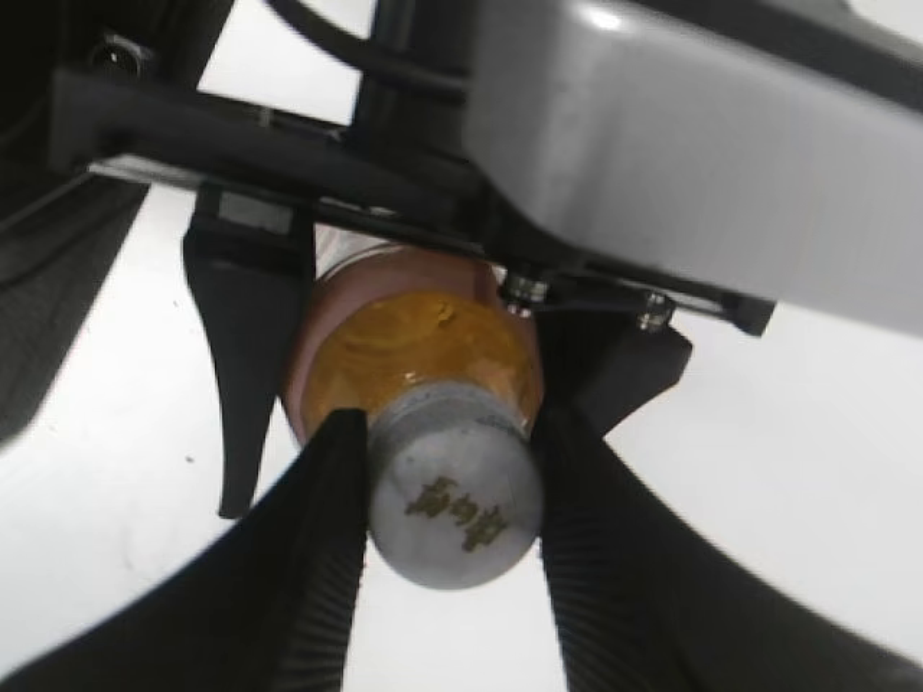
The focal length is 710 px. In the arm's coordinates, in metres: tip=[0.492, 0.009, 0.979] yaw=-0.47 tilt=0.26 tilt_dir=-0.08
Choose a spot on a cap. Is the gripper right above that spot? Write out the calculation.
Cap: at (455, 498)
Where the gripper would land: (458, 468)
Error right in the picture ≈ -0.004 m
Error up in the picture ≈ 0.004 m
Picture right, in the arm's axes = (cos(yaw), sin(yaw)) = (cos(-0.47), sin(-0.47)) = (0.892, -0.453)
Picture up, in the arm's axes = (-sin(yaw), cos(yaw)) = (0.453, 0.892)
Move = error right × picture right + error up × picture up = -0.004 × (0.892, -0.453) + 0.004 × (0.453, 0.892) = (-0.002, 0.005) m
Target = tip + move = (0.492, 0.009) + (-0.002, 0.005) = (0.490, 0.014) m
Length of the move = √((-0.002)² + 0.005²) = 0.005 m
Lined up (within 0.02 m)? 0.005 < 0.02, so yes
